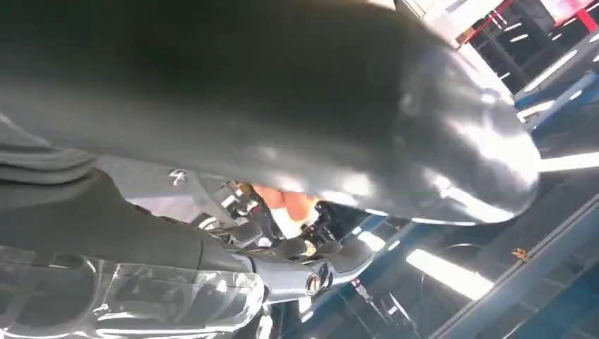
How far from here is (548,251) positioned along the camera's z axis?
2170 millimetres

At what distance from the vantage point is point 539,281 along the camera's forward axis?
2162 millimetres

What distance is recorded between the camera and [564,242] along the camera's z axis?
85.20 inches

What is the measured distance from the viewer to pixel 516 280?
2.170 meters

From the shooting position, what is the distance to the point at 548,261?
7.107 ft
